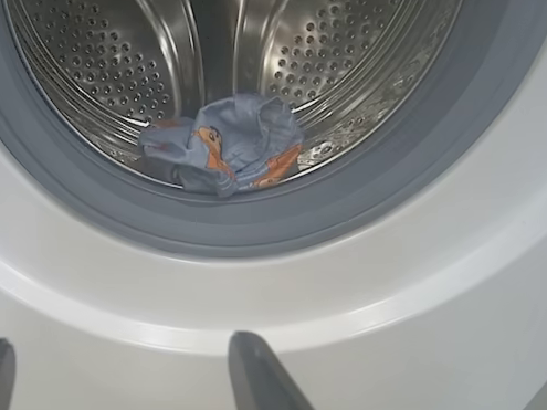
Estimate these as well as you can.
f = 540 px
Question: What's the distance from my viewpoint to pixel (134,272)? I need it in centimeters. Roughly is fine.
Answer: ~38 centimeters.

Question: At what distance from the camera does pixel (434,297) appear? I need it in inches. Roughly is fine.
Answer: ~16 inches.

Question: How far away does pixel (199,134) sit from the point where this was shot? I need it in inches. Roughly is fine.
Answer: ~16 inches.

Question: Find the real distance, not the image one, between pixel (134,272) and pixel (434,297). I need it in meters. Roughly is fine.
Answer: ~0.21 meters.

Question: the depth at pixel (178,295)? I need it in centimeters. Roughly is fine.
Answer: ~39 centimeters.

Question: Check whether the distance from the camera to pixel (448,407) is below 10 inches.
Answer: No.

